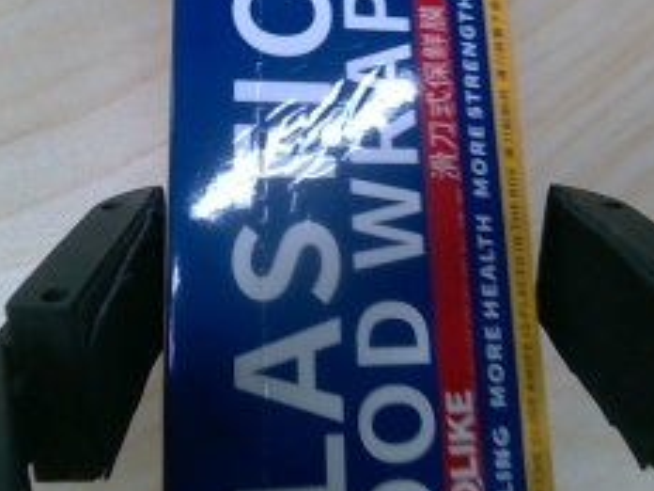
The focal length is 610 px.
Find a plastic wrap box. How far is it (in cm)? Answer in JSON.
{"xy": [348, 201], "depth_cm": 7.4}
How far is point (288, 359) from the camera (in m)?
0.069
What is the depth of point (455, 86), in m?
0.079
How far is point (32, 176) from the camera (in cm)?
12.6
